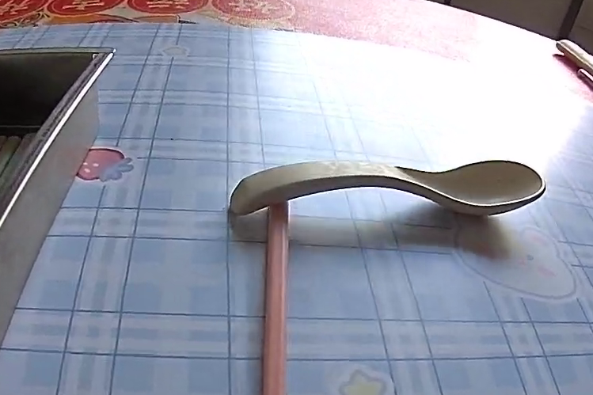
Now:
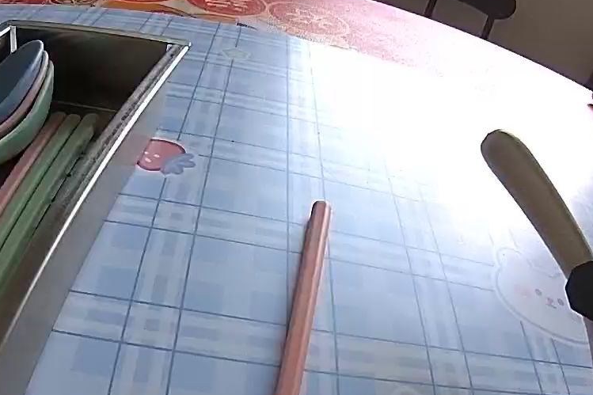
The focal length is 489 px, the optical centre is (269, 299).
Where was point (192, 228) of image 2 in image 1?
[131, 231]
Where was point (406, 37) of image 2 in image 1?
[355, 11]
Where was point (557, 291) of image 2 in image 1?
[525, 246]
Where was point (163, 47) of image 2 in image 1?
[89, 57]
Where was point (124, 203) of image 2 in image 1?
[65, 216]
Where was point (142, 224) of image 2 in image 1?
[82, 234]
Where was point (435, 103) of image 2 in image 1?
[385, 72]
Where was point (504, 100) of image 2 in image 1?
[462, 61]
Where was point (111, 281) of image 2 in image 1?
[53, 293]
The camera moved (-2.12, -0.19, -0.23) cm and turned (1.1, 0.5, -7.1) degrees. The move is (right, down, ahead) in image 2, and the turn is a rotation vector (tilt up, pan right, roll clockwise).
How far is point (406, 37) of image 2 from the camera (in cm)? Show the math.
Same point in image 1: (355, 11)
Lens distortion: too large to triangulate
Estimated depth ≈ 40.1 cm
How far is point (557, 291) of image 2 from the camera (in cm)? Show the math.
Same point in image 1: (525, 246)
Lens distortion: too large to triangulate
Estimated depth ≈ 20.7 cm
